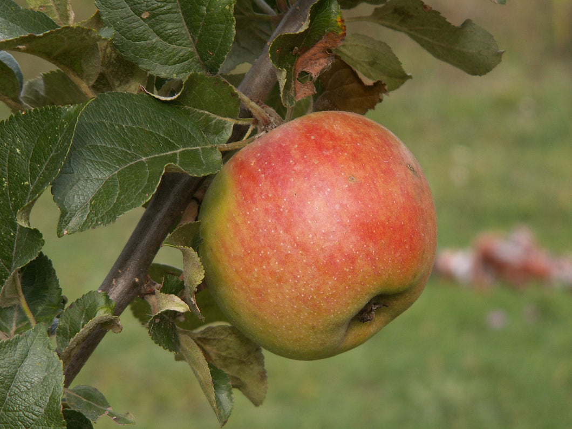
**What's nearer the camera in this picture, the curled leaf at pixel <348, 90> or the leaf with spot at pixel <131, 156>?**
The leaf with spot.

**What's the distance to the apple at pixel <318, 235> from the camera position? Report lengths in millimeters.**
That's 298 mm.

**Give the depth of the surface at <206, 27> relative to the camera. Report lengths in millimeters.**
Its depth is about 302 mm.

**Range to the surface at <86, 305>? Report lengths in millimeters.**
Somewhere near 290 mm.

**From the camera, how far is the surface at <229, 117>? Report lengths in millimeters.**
It's 308 mm away.

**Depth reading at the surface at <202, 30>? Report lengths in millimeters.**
It's about 302 mm away.

